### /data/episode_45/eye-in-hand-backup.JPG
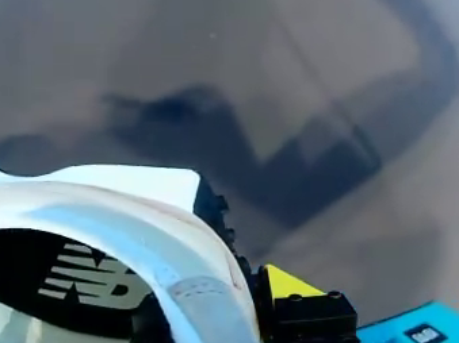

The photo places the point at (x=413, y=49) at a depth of 318 millimeters.
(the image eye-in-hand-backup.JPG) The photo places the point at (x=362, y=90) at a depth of 305 millimeters.
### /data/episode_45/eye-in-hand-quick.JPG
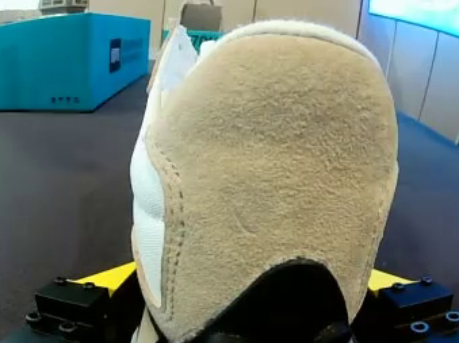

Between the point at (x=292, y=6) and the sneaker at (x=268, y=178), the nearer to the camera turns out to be the sneaker at (x=268, y=178).
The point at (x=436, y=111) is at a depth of 2081 millimeters.
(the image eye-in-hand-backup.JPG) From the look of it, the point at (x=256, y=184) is 289 millimeters from the camera.
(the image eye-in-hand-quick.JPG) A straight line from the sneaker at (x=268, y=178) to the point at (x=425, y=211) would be 238 millimeters long.
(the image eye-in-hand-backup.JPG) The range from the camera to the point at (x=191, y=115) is 269 millimeters.
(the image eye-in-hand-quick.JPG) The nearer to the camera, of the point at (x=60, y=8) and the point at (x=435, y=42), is the point at (x=435, y=42).
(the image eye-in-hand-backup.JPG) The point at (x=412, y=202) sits 337 millimeters from the camera.
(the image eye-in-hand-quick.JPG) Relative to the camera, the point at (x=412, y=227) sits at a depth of 195 millimeters.
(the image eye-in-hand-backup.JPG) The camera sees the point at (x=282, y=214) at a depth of 297 millimeters.
